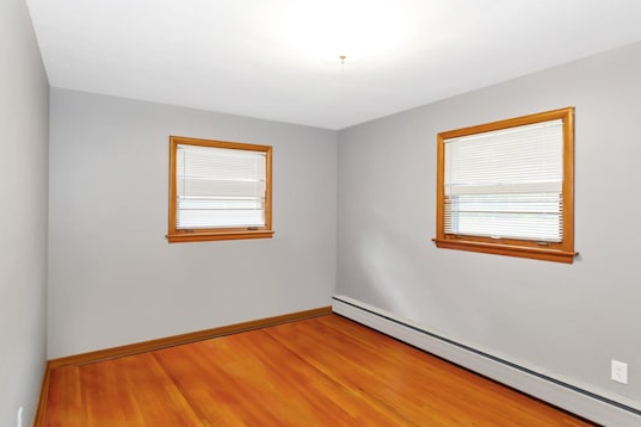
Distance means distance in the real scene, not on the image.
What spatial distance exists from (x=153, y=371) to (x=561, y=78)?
3851 millimetres

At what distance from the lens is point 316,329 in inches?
162

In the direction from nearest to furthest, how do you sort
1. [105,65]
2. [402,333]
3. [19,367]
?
1. [19,367]
2. [105,65]
3. [402,333]

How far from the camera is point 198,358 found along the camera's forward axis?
10.8 ft

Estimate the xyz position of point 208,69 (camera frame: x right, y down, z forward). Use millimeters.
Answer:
(-825, -1054, 2646)

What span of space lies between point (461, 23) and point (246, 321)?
11.2ft

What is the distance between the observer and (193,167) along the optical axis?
3.71 meters

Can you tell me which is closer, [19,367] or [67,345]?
[19,367]

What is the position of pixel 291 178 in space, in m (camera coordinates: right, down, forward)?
(-0.35, -0.42, 4.38)

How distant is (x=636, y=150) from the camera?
2309mm

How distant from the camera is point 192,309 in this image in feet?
12.1

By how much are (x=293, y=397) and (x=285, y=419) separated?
0.26 meters

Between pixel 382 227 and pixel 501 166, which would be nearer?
pixel 501 166

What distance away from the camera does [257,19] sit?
1954 millimetres

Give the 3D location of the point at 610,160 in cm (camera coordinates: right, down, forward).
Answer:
(185, -34, 241)

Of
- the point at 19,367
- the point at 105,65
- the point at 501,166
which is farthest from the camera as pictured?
the point at 501,166

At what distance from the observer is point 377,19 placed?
1.96 metres

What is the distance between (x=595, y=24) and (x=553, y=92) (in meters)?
0.66

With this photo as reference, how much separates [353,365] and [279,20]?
2.73 metres

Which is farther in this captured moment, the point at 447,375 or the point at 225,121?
the point at 225,121

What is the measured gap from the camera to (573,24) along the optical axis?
6.74 ft

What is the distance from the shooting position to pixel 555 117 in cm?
266

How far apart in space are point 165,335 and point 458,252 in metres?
2.87
